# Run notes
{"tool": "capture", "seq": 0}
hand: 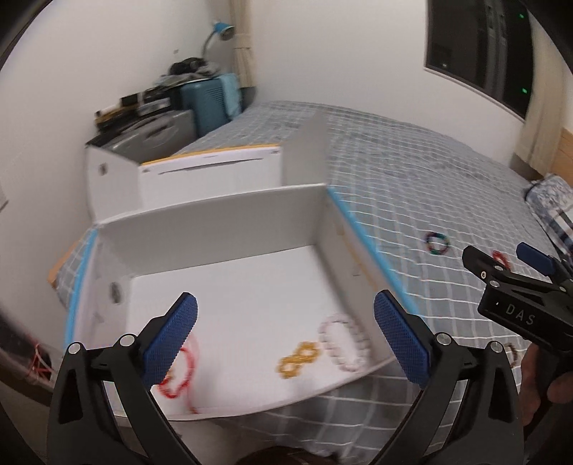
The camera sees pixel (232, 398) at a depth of two hundred millimetres.
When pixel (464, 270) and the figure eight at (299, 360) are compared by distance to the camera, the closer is the figure eight at (299, 360).
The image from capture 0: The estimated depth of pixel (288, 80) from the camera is one thousand forty millimetres.
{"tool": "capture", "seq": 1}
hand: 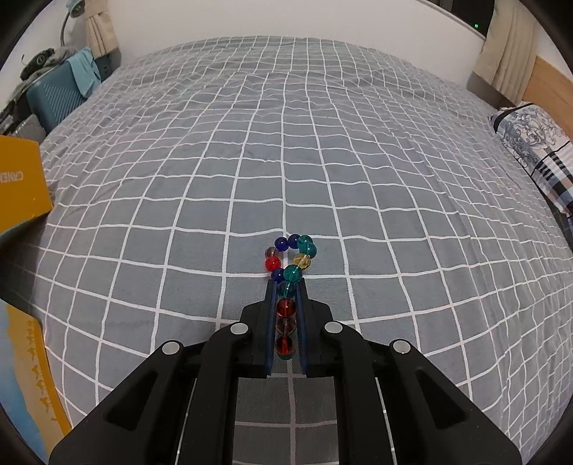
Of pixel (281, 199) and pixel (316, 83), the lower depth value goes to pixel (281, 199).
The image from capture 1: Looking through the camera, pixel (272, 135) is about two hundred eighty-seven millimetres away.
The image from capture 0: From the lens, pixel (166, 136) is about seven hundred three millimetres away.
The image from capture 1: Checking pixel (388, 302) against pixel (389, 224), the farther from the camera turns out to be pixel (389, 224).
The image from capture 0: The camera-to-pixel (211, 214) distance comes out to two hundred seventy-four millimetres.
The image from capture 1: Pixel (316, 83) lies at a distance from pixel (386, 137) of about two hundred sixty-one millimetres.
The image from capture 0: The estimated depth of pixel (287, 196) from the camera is two hundred ninety millimetres.
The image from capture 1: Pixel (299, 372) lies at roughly one hundred twenty-two millimetres from the camera.
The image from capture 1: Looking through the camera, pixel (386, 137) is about three hundred eighteen millimetres away.
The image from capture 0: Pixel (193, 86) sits seven hundred fifty-one millimetres from the camera.
